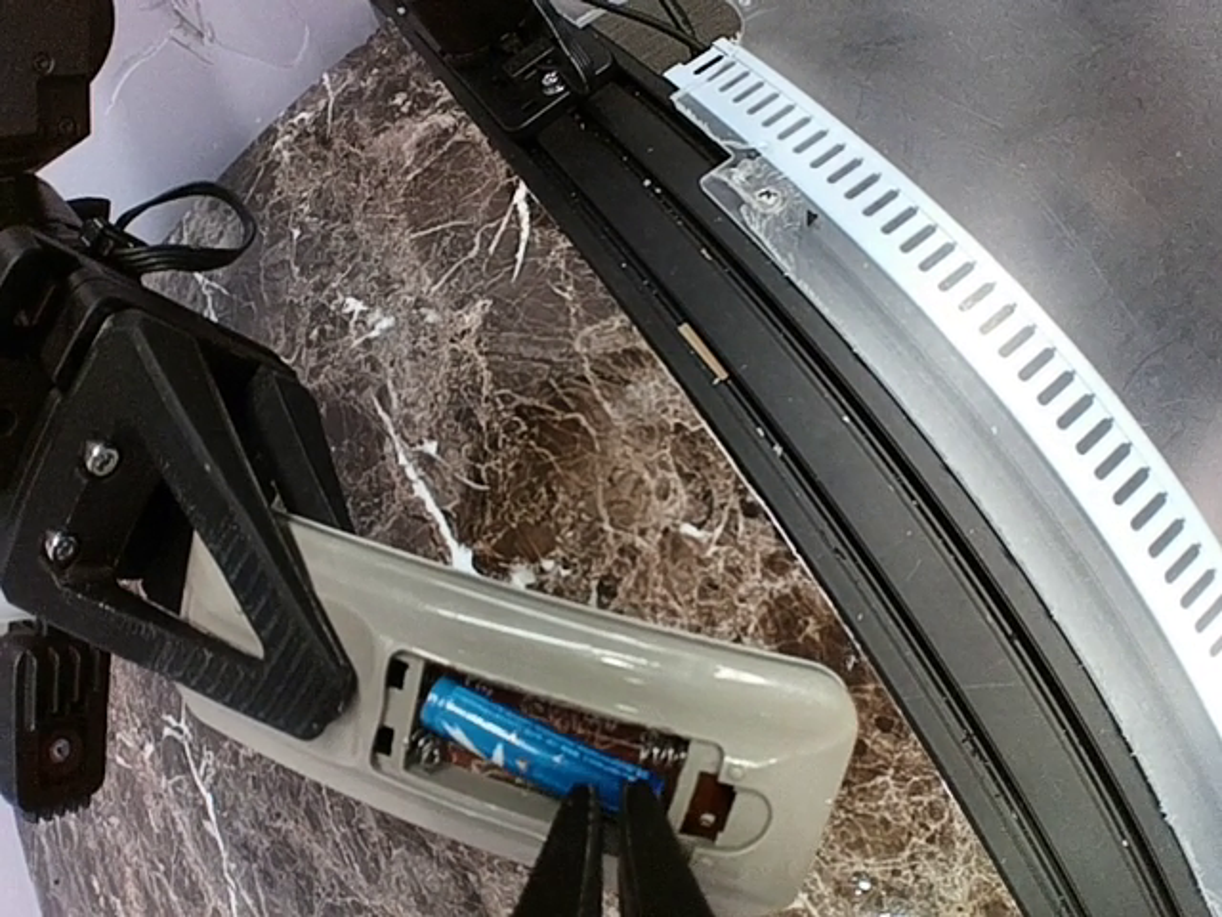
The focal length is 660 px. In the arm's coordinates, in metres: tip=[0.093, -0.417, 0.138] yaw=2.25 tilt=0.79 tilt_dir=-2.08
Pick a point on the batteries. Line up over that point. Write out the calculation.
Batteries: pixel (535, 734)
Spot straight below the gripper: (741, 724)
Offset right in the image ≈ -0.011 m
Offset up in the image ≈ 0.012 m
Image right, in the arm's axes = (cos(yaw), sin(yaw)) = (cos(2.25), sin(2.25)) = (-0.628, 0.778)
Image up, in the arm's axes = (-sin(yaw), cos(yaw)) = (-0.778, -0.628)
Move = offset right × image right + offset up × image up = -0.011 × (-0.628, 0.778) + 0.012 × (-0.778, -0.628) = (-0.002, -0.016) m
New position = tip + move = (0.093, -0.417) + (-0.002, -0.016) = (0.091, -0.433) m
Length of the move = √((-0.002)² + (-0.016)²) = 0.016 m
Lined up already (within 0.02 m)? 0.016 < 0.02, so yes
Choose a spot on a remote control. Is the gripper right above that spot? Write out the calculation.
Remote control: pixel (766, 707)
Spot straight below the gripper: (741, 724)
Offset right in the image ≈ 0.024 m
Offset up in the image ≈ 0.015 m
Image right, in the arm's axes = (cos(yaw), sin(yaw)) = (cos(2.25), sin(2.25)) = (-0.628, 0.778)
Image up, in the arm's axes = (-sin(yaw), cos(yaw)) = (-0.778, -0.628)
Move = offset right × image right + offset up × image up = 0.024 × (-0.628, 0.778) + 0.015 × (-0.778, -0.628) = (-0.027, 0.009) m
New position = tip + move = (0.093, -0.417) + (-0.027, 0.009) = (0.066, -0.408) m
Length of the move = √((-0.027)² + 0.009²) = 0.028 m
Lined up (within 0.02 m)? 0.028 ≥ 0.02, so no
